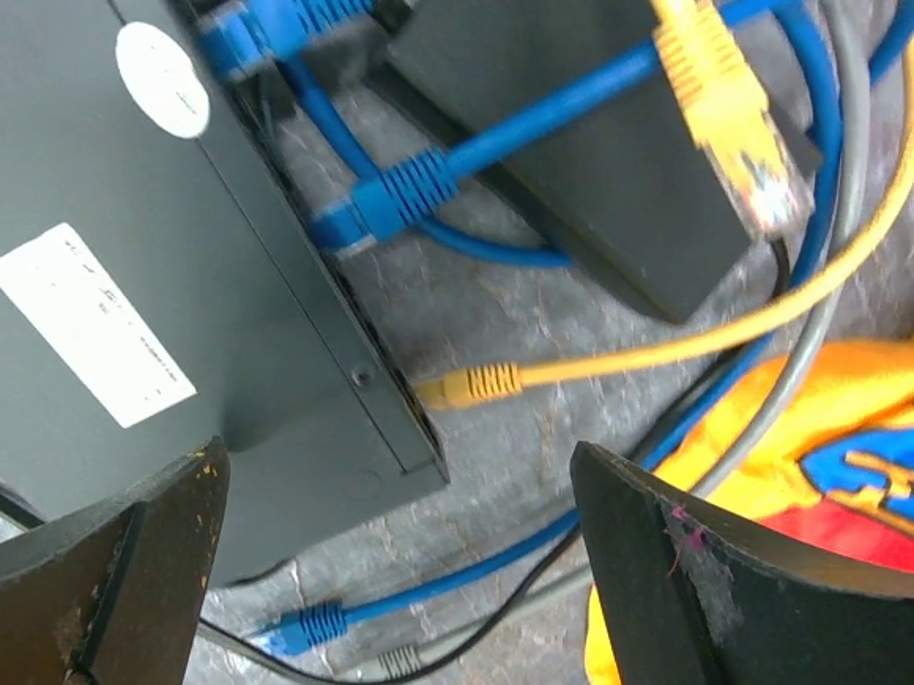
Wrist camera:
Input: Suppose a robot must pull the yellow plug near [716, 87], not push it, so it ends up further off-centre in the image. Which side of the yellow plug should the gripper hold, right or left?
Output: right
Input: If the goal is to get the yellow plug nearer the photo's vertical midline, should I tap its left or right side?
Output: right
